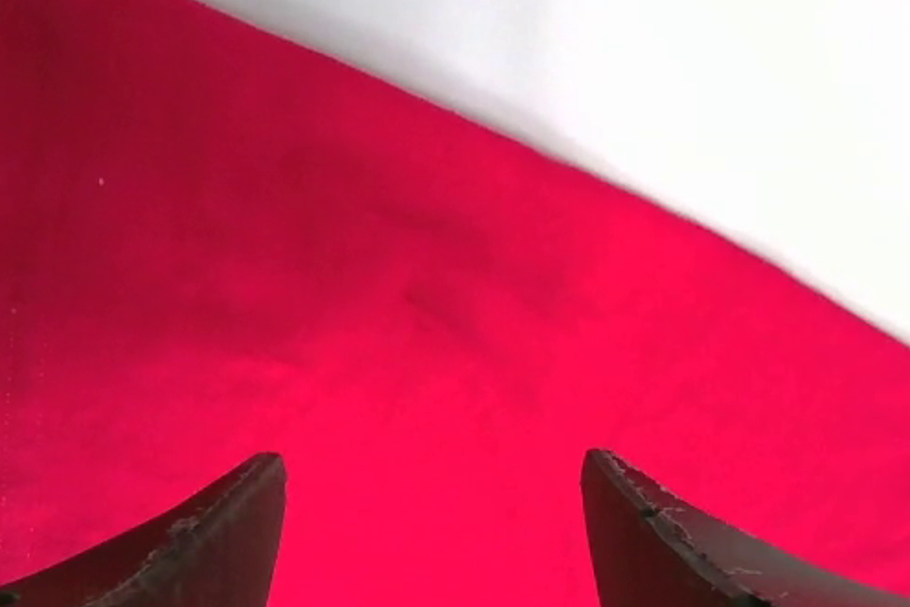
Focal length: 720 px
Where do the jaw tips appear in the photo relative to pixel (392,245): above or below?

Below

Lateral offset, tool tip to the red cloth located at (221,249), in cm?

Left by 4.7 cm

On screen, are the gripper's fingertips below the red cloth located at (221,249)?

Yes

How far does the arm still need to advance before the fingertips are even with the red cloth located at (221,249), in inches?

Approximately 1.7 in

